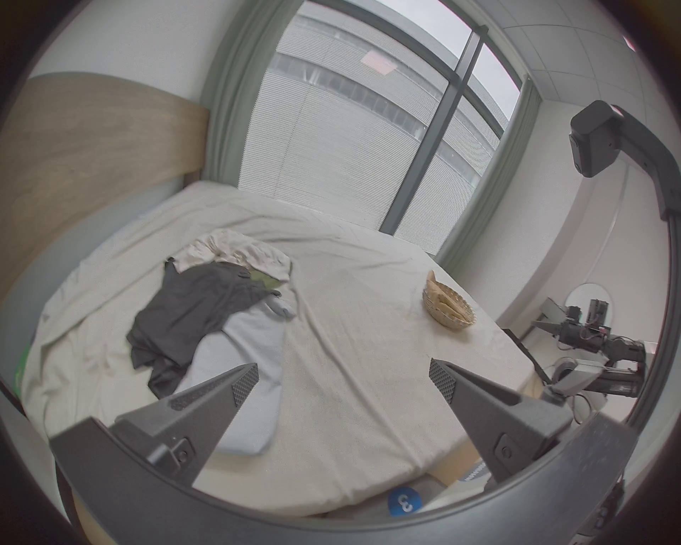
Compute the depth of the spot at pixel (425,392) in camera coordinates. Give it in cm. That's 39.3 cm.
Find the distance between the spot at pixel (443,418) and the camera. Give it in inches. Close to 13.3 in.
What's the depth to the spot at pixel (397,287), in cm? About 79.7 cm.
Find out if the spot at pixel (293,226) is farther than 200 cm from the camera No.
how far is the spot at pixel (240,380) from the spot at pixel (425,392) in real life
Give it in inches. My estimate is 19.2 in.
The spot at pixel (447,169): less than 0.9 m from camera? No.
